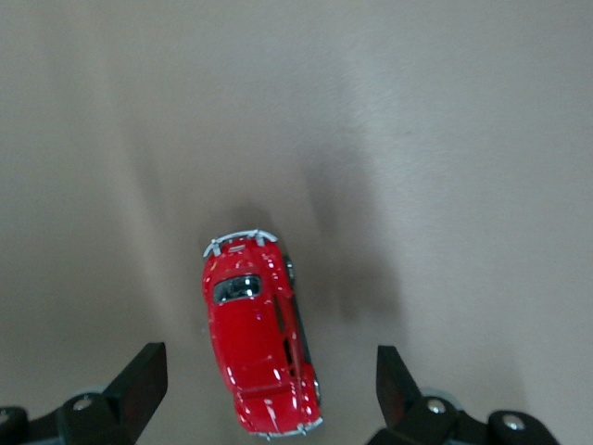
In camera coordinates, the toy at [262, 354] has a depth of 7 inches.
